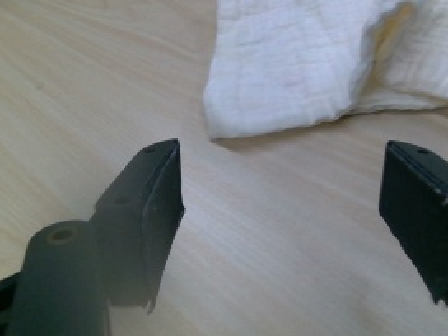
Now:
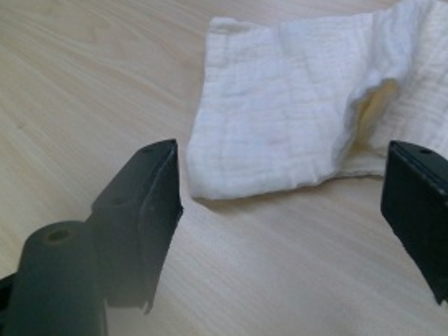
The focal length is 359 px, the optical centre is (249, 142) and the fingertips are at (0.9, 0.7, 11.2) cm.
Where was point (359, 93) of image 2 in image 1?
[375, 19]
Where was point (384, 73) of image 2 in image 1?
out of view
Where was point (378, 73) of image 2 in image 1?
[392, 1]
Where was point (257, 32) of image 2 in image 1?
out of view
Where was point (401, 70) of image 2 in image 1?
out of view
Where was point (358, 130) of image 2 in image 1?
[375, 62]
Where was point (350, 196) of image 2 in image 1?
[368, 131]
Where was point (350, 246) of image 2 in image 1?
[370, 175]
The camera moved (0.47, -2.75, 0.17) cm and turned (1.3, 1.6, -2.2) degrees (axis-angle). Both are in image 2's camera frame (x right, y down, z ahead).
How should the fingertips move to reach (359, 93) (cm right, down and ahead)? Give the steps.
Match in image 1: (375, 19)
Lens distortion: small
With the camera's turn undone = (375, 19) rotated by (-1.3, -1.6, 2.2) degrees = (367, 34)
Parallax in y = 34 - 93 = -59 px
Pixels from centre = 34 - 142 = -108 px
Depth = (focal length * move down - pixels from centre * move ahead) / parallax = (359 * (-2.75) - (-108) * 0.17) / (-59) = (-987.25 - (-18.36)) / (-59) = -968.89 / (-59) = 16.4 cm
Right of the camera = (x - centre x) * depth / focal length = (359 - 249) * 16.4 / 359 = 5.0 cm
Down from the camera = (y - centre y) * depth / focal length = (93 - 142) * 16.4 / 359 = -2.2 cm
Offset = (right, down, depth) - fingertips = (5.0, -2.2, 16.4) - (0.9, 0.7, 11.2) = (4.1, -2.9, 5.2) cm
If I closed now, would that point be between the fingertips? no
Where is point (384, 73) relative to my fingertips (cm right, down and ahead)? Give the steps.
Match in image 1: out of view, so can't triangulate
Depth by eye: about 16.1 cm
Right of the camera = (x - centre x) * depth / focal length = (384 - 249) * 16.1 / 359 = 6.1 cm
Down from the camera = (y - centre y) * depth / focal length = (73 - 142) * 16.1 / 359 = -3.1 cm
Offset = (right, down, depth) - fingertips = (6.1, -3.1, 16.1) - (0.9, 0.7, 11.2) = (5.2, -3.8, 4.9) cm
If I closed now, would that point be between the fingertips? no
